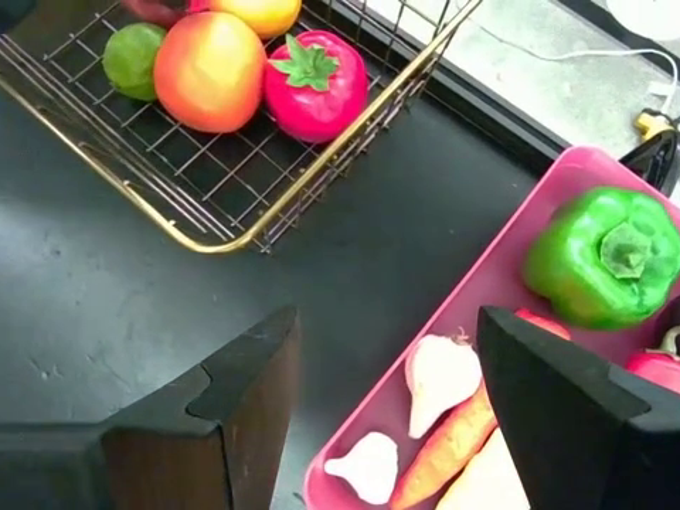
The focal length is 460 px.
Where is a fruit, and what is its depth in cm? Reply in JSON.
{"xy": [211, 57], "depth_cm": 27.6}
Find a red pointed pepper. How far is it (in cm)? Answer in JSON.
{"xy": [656, 363], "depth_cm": 25.1}
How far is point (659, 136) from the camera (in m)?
0.326
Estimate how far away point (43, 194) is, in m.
0.321
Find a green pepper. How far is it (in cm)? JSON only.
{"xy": [605, 259], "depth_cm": 24.4}
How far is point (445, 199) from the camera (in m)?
0.333
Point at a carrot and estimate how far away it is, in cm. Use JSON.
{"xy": [454, 444], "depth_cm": 26.3}
